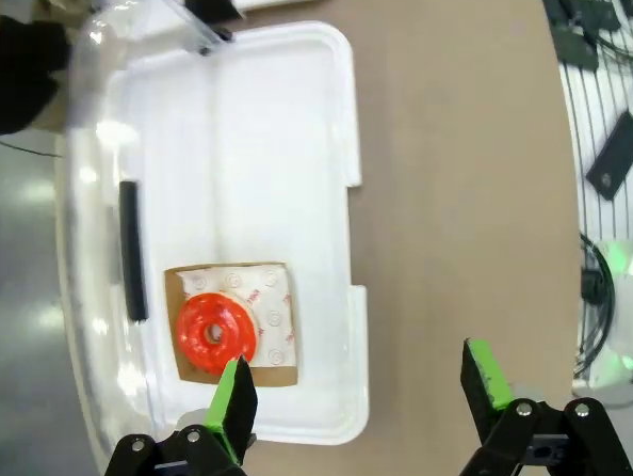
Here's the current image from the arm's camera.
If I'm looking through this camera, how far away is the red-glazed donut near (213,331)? Roughly 41 centimetres from the viewpoint.
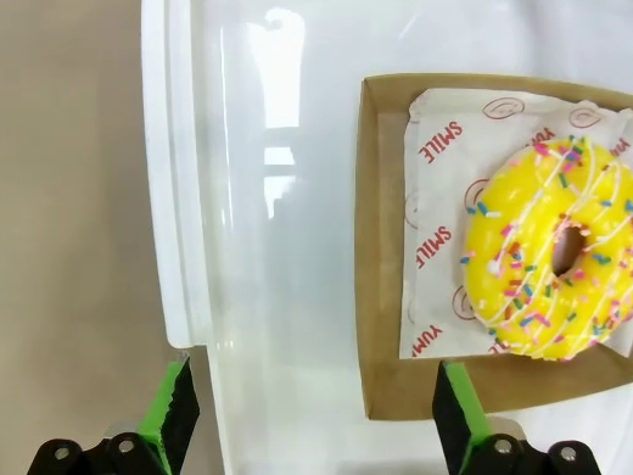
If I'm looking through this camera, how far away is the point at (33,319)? Roughly 19 centimetres from the viewpoint.
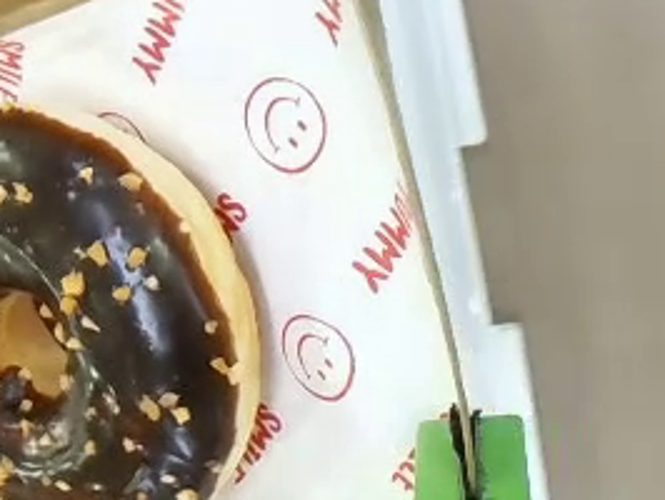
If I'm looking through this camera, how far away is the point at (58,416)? Roughly 17 centimetres from the viewpoint.
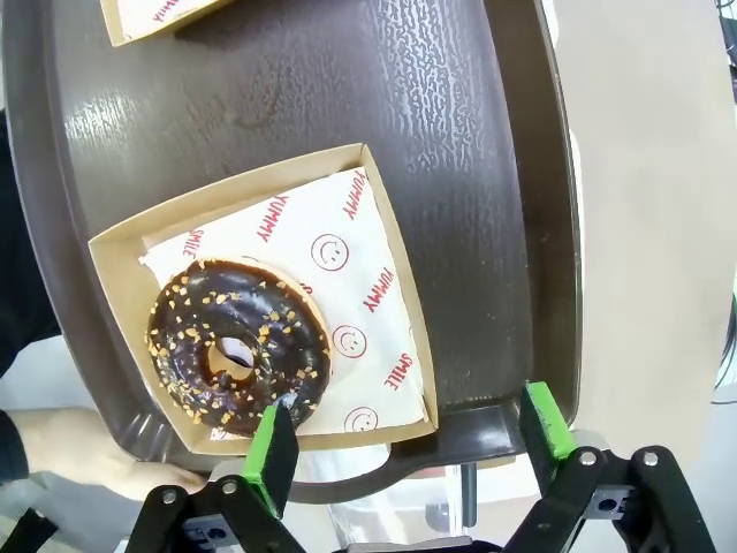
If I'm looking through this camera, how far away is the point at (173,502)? Roughly 9 centimetres from the viewpoint.
